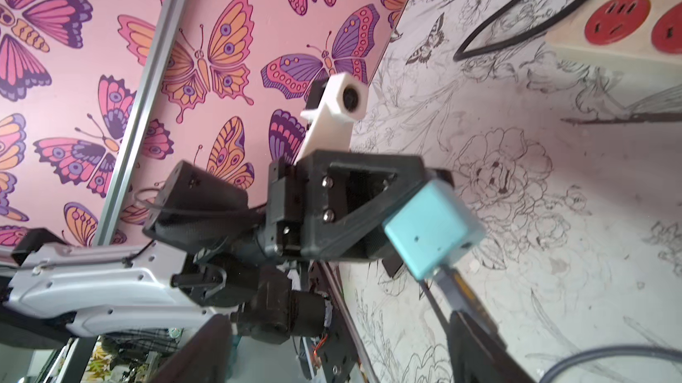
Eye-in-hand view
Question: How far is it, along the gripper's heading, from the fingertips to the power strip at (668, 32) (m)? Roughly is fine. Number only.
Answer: 0.14

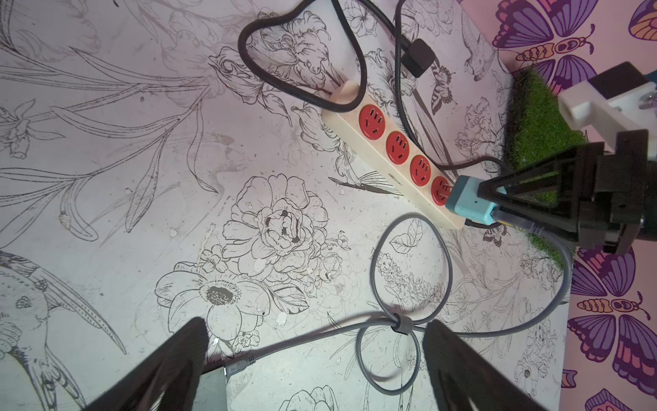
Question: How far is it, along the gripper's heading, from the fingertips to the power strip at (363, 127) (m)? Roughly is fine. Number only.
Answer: 0.20

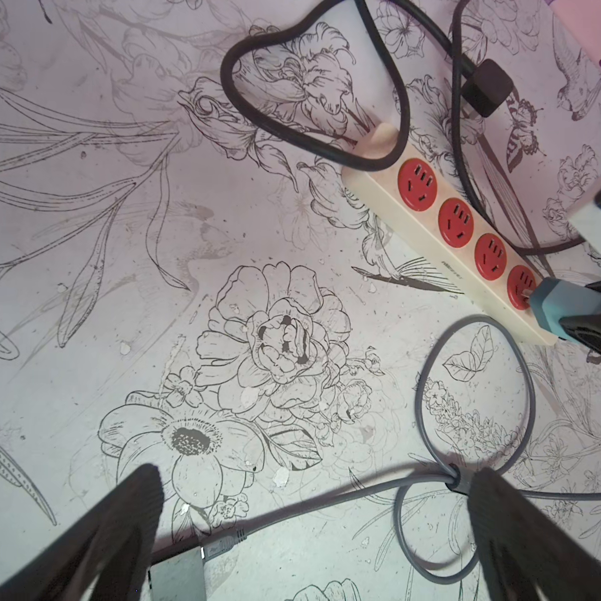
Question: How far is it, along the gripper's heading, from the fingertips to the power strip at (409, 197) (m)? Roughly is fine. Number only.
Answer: 0.19

